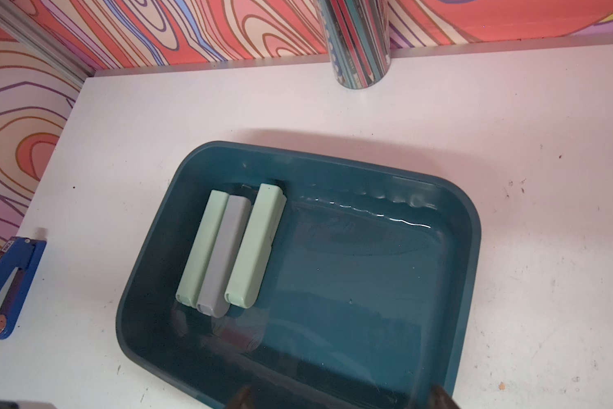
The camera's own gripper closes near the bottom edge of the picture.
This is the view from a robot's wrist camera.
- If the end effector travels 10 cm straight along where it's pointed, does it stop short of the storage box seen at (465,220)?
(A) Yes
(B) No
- (A) Yes
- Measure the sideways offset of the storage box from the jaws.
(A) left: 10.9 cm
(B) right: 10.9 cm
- (B) right: 10.9 cm
